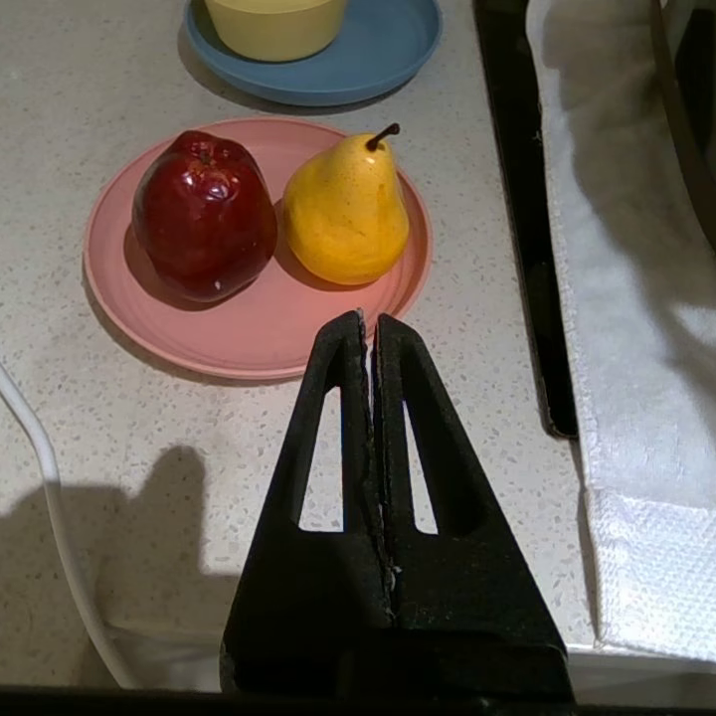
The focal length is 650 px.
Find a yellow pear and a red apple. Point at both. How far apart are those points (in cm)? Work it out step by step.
Yellow pear: pixel (347, 227), depth ≈ 34.0 cm
Red apple: pixel (205, 225), depth ≈ 31.8 cm
Gap in the image plane ≈ 7.2 cm
Depth gap = 34.0 - 31.8 = 2.2 cm
Straight-line distance = √(gap in the image plane² + depth gap²) = √(7.2² + 2.2²) = 7.5 cm
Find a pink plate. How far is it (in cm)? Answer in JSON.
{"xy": [241, 339], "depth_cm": 35.9}
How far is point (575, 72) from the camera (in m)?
0.467
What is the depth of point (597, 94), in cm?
45.6
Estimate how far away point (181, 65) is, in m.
0.495
